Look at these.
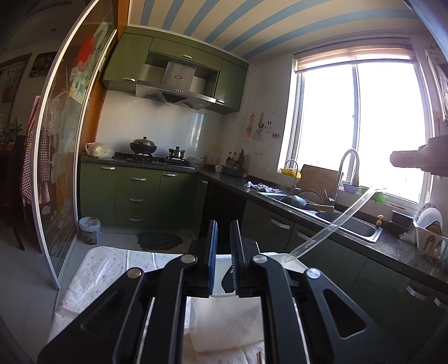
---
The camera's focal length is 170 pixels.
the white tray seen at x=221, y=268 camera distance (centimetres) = 19.7
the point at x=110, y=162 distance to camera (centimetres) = 139.8
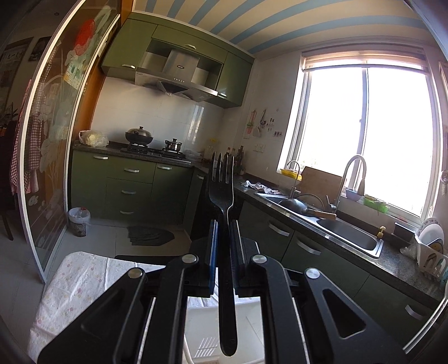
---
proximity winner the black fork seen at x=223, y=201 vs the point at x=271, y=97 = black fork seen at x=223, y=201
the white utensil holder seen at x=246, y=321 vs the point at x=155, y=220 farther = point at x=155, y=220
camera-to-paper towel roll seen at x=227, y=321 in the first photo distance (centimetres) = 14.8
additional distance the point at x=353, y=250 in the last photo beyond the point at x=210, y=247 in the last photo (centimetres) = 38.5
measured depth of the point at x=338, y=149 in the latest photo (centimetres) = 115.5
